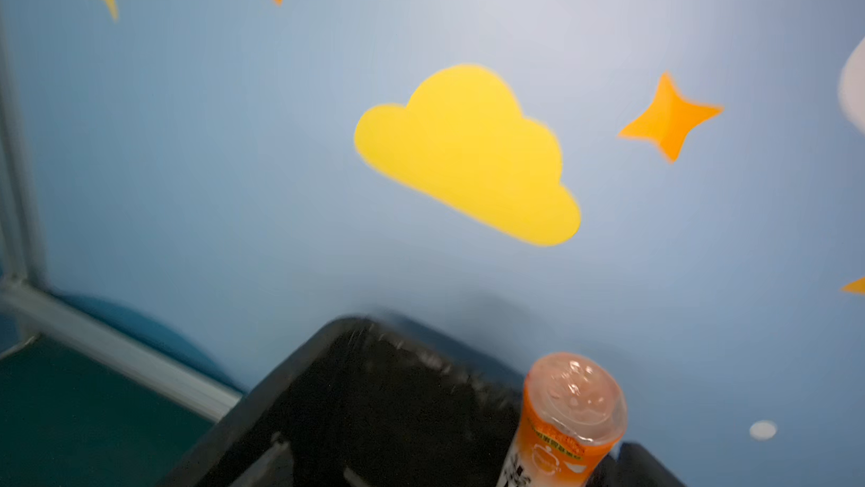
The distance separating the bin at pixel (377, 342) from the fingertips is 10.2in.
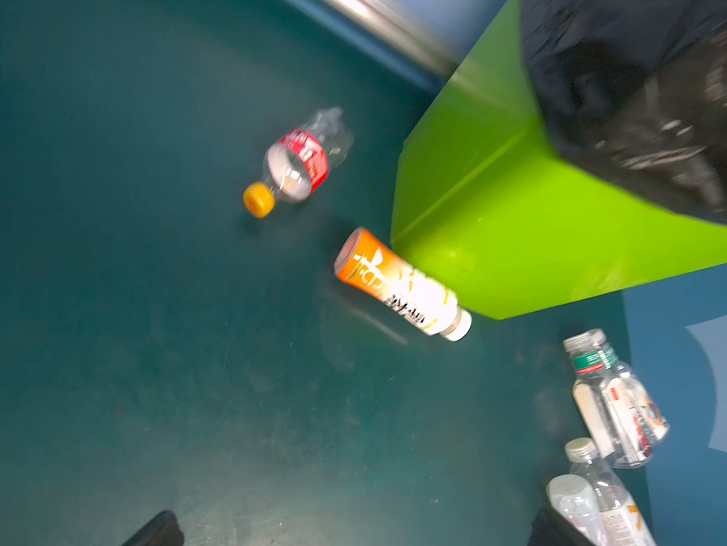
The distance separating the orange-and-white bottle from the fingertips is 12.6in.
